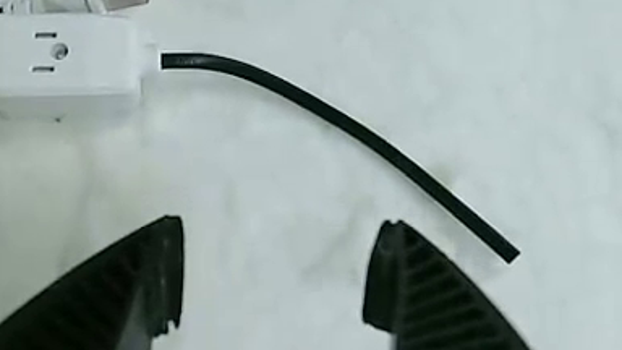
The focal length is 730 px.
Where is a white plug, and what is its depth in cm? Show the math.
Location: (54, 67)
Edge pixels: (71, 15), (71, 114)
Size in the image = 114 - 15 = 99 px
Real size ~ 3.2 cm
Depth = focal length * real size / size in the image = 730 * 3.2 / 99 = 23.6 cm
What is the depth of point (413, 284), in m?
0.12
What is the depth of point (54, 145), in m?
0.24
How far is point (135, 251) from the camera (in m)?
0.13
